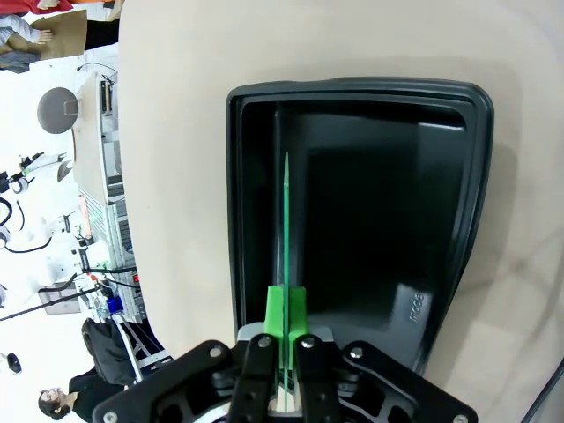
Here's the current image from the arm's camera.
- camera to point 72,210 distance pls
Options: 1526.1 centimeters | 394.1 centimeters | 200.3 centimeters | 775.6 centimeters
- 200.3 centimeters
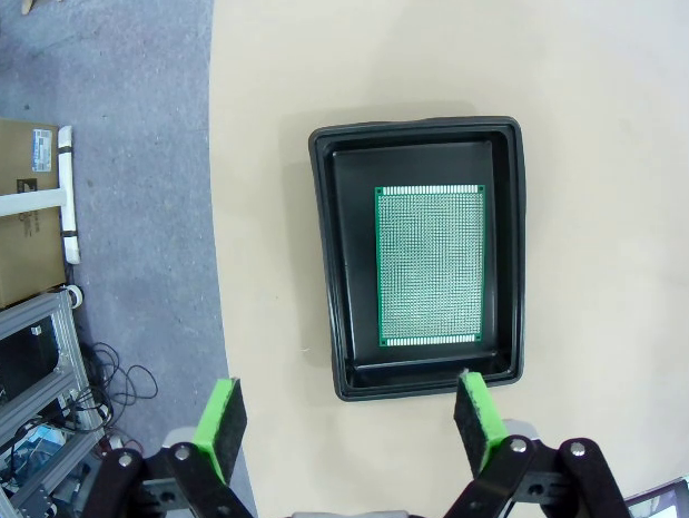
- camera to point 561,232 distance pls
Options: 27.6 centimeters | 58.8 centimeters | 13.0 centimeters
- 27.6 centimeters
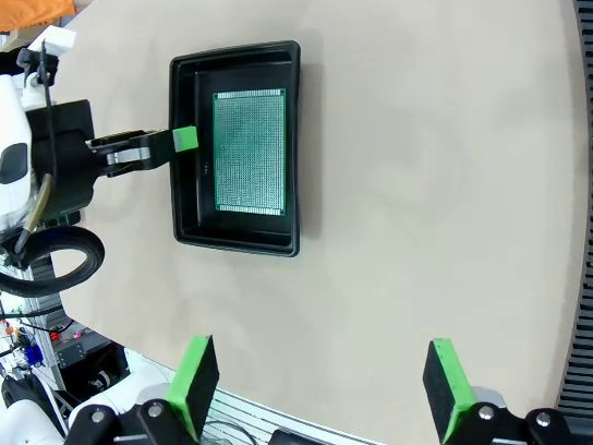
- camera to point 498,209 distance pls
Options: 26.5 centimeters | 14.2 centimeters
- 26.5 centimeters
